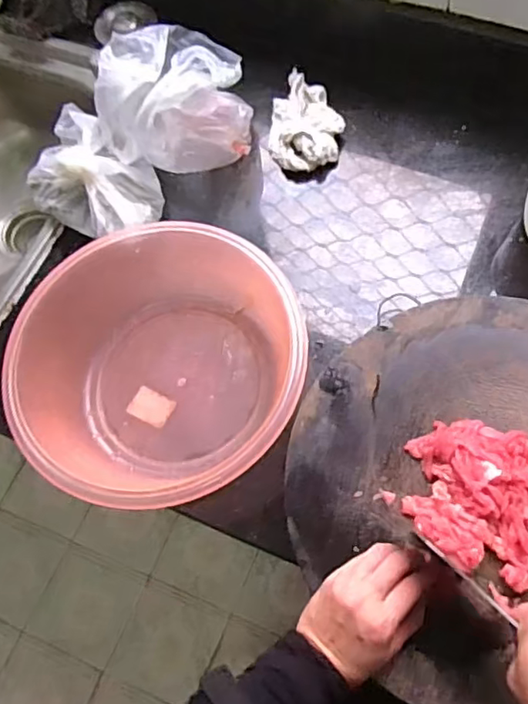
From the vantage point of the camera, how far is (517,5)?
609 millimetres

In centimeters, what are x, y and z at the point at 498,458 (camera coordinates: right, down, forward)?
(20.3, 9.2, 47.8)

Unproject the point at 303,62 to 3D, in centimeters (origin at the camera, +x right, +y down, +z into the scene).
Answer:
(5.4, -36.9, 74.7)

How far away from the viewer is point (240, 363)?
62.6 cm

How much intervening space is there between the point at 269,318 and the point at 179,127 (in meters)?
0.241

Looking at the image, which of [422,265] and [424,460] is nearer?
[424,460]

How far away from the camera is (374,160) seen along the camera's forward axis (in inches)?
27.77

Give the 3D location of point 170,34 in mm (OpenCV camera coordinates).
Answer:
(-104, -369, 698)

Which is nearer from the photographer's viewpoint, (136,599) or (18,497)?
(136,599)

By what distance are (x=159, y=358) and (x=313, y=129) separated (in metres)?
0.325

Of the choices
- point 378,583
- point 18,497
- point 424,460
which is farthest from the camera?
point 18,497

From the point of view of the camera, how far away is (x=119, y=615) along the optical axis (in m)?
1.318

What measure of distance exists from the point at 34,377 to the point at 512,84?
61.5cm

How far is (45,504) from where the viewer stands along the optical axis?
1.446 metres

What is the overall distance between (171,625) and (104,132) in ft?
3.420

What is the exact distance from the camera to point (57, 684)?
128.8 cm

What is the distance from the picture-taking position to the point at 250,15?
0.748 m

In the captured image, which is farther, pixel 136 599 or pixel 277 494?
pixel 136 599

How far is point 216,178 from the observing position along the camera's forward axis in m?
0.729

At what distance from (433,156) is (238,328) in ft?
1.048

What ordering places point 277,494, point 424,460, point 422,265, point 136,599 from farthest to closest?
point 136,599, point 422,265, point 277,494, point 424,460

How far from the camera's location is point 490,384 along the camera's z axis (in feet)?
1.737

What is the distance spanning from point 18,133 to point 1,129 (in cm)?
2.6
